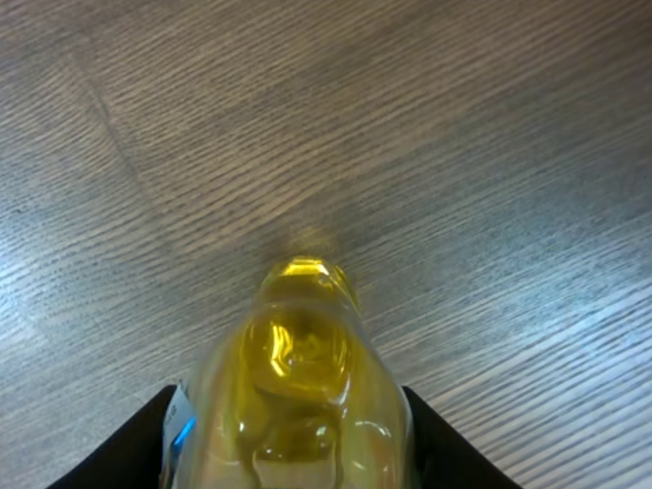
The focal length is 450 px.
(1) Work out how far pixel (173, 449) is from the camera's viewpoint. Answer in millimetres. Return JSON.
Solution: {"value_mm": 76}
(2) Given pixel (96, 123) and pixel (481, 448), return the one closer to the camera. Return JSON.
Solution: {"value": "pixel (96, 123)"}
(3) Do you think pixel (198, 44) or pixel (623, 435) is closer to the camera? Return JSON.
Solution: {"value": "pixel (198, 44)"}
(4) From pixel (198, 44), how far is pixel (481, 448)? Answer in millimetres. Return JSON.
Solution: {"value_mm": 243}
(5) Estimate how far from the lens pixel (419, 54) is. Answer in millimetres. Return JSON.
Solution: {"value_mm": 201}
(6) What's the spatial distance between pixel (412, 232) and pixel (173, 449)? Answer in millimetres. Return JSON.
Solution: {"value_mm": 160}
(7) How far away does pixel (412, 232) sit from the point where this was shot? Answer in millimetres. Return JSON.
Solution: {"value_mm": 215}
